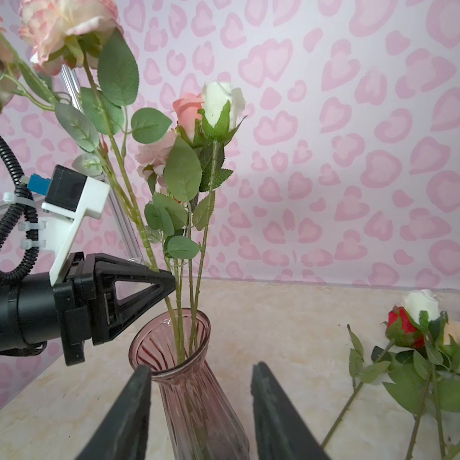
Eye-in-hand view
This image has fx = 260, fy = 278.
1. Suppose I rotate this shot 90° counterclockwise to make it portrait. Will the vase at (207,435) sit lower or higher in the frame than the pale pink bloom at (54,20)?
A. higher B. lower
A
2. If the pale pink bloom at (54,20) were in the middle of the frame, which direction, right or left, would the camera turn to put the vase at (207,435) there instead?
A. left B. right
B
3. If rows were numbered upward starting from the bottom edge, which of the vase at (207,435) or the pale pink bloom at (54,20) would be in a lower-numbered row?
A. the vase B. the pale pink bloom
A
